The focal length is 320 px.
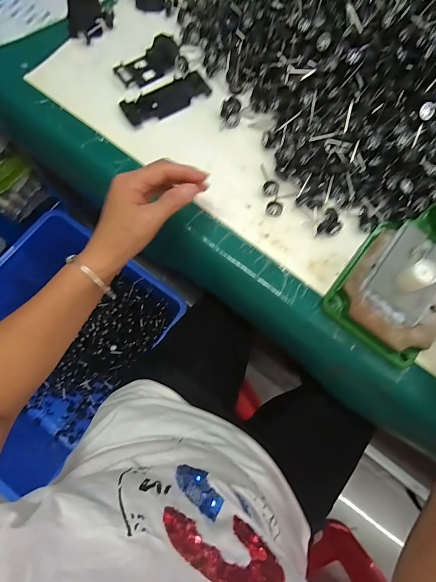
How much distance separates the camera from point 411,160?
14.87 inches

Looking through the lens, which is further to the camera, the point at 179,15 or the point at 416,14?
the point at 179,15

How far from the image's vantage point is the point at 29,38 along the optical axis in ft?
1.505

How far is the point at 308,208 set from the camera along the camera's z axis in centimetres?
40.0

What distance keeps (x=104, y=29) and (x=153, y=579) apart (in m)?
0.632

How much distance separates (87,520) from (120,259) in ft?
0.713

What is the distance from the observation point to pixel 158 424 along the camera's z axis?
1.316ft

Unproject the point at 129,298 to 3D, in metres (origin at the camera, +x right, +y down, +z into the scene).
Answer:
(-0.289, 0.024, 1.031)

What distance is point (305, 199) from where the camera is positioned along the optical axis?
1.296 feet

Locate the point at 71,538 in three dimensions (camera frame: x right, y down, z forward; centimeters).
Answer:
(-9.0, 15.1, 19.4)

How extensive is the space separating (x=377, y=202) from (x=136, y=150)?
1.036 feet

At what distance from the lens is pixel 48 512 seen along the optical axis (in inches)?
8.00

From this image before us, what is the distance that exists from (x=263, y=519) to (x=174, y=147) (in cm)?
44.7

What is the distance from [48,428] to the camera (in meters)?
1.045

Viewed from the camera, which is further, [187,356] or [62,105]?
[187,356]

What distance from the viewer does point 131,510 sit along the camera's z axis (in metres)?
0.226

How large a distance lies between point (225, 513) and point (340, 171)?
0.381m

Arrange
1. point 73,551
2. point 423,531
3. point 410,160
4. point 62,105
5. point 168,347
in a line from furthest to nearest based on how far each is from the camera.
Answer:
point 168,347 → point 62,105 → point 410,160 → point 423,531 → point 73,551

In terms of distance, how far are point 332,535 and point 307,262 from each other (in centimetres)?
101.4

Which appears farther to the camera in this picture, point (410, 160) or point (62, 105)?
point (62, 105)

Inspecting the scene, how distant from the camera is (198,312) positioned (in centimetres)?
60.0

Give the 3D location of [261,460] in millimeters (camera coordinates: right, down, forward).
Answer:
(59, 228, 427)

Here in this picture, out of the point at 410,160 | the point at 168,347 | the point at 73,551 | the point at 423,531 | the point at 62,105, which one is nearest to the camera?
the point at 73,551
